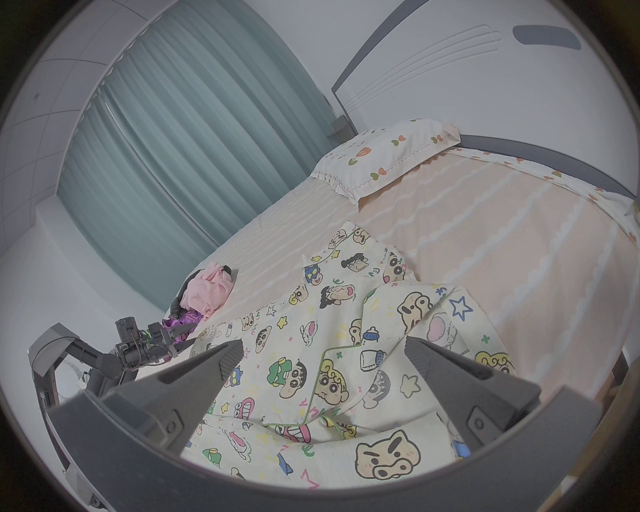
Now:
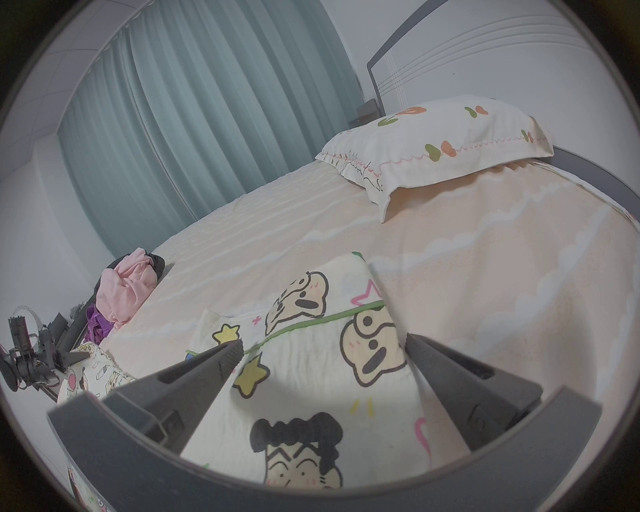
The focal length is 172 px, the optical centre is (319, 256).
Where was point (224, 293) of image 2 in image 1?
[300, 256]
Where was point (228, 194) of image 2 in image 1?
[242, 215]
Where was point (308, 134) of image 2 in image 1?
[296, 153]
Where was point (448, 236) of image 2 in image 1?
[380, 211]
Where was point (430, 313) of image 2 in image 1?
[372, 232]
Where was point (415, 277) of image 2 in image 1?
[368, 226]
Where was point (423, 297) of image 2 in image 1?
[370, 230]
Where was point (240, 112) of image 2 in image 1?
[236, 147]
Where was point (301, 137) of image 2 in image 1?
[291, 157]
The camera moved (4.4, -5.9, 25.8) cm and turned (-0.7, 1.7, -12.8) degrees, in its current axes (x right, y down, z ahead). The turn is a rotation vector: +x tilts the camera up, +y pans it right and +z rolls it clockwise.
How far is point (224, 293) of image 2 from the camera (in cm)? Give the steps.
In image 1: (300, 256)
Lens distortion: too large to triangulate
Estimated depth ≈ 17.3 cm
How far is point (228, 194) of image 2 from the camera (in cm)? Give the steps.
In image 1: (242, 215)
Lens distortion: too large to triangulate
Estimated depth ≈ 123.8 cm
